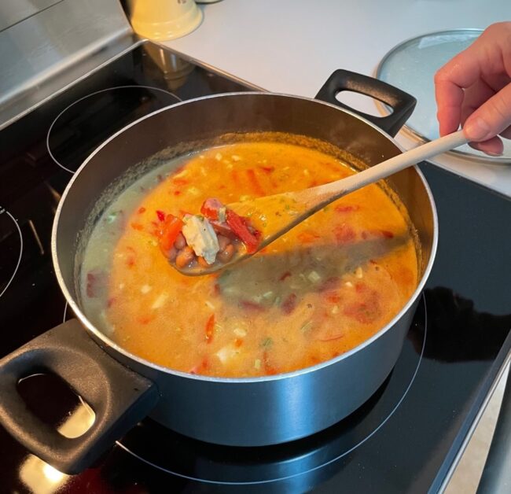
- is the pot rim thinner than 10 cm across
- Nope.
